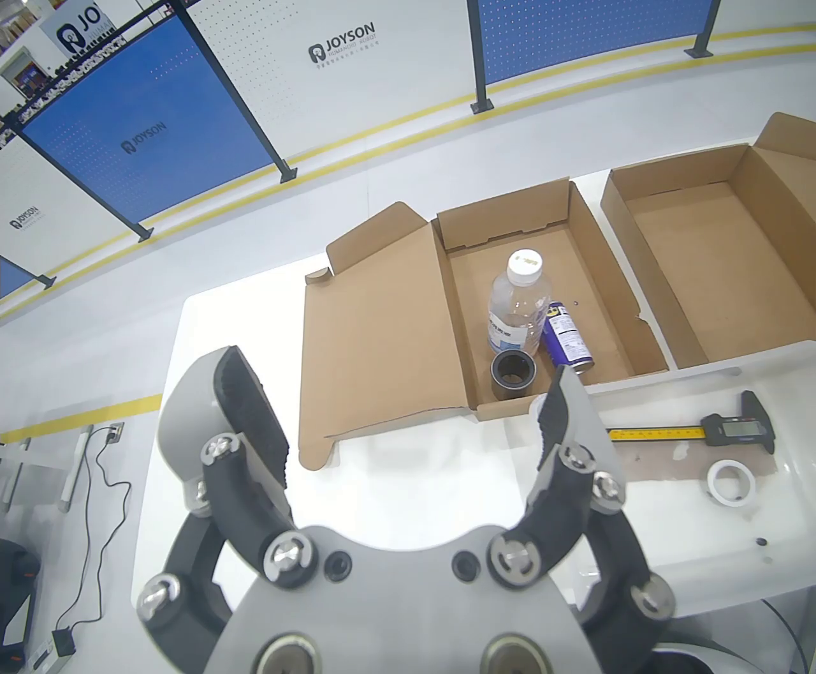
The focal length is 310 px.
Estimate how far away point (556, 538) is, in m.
0.07
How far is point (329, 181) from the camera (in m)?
2.14
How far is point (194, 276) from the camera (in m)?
2.13
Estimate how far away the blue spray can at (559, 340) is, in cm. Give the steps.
Actual span: about 4.4 cm
Endpoints: (546, 348), (578, 330)
Span in pixels = sqrt((578 - 546)^2 + (348 - 330)^2) = 37 px
Distance from the camera = focal length * actual span / span in pixels = 310 * 4.4 / 37 = 36.9 cm
